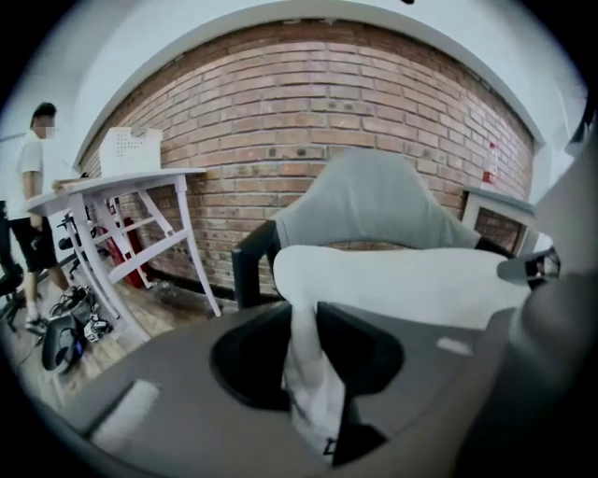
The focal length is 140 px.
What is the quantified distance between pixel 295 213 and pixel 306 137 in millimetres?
350

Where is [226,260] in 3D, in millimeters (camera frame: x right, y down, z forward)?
(-387, 130, 696)

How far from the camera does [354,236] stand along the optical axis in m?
0.404

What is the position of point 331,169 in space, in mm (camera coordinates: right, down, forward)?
(84, -175, 347)

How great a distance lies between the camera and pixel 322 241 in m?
0.377

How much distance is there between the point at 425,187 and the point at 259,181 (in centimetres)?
56.4

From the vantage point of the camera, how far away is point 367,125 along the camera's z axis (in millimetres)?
405

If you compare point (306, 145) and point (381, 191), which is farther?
point (306, 145)

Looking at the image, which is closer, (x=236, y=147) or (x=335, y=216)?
(x=335, y=216)

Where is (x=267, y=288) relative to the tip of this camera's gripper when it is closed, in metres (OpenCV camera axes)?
(-0.185, 0.240, 0.638)

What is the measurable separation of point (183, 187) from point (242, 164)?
242 millimetres

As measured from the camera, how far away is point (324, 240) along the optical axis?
0.379 meters

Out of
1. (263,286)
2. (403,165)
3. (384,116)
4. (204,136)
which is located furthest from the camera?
(263,286)

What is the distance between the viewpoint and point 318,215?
0.338 metres

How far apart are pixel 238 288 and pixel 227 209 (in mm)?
530

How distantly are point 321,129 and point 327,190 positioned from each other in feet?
0.922

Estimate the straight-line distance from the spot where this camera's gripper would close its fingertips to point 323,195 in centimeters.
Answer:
28.2

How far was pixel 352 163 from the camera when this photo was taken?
0.348 m

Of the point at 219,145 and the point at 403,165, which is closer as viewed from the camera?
the point at 403,165

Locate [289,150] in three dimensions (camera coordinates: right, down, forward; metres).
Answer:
(-0.038, -0.312, 0.471)

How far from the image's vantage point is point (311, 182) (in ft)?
1.667

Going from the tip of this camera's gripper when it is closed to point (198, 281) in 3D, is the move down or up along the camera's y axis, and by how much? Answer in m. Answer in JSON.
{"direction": "down", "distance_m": 0.253}

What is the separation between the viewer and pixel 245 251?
145 mm

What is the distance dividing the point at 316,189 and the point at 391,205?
22.4 centimetres

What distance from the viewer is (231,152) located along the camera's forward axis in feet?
1.599

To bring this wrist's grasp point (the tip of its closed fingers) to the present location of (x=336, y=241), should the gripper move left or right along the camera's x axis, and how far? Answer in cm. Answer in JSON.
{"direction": "right", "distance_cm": 10.0}

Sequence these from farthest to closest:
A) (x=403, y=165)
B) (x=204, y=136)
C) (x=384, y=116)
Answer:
(x=204, y=136) → (x=384, y=116) → (x=403, y=165)
